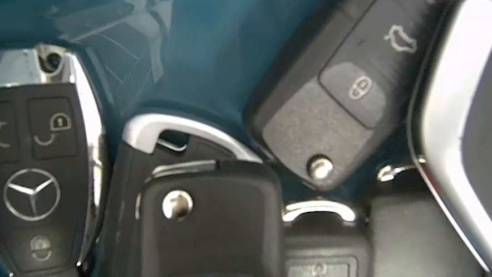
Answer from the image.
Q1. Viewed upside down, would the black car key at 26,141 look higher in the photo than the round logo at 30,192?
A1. no

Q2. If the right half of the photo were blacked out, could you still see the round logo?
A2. yes

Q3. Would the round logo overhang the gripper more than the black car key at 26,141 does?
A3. no

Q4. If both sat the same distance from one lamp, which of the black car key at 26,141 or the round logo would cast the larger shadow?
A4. the black car key

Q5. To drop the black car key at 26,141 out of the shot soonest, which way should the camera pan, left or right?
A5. right

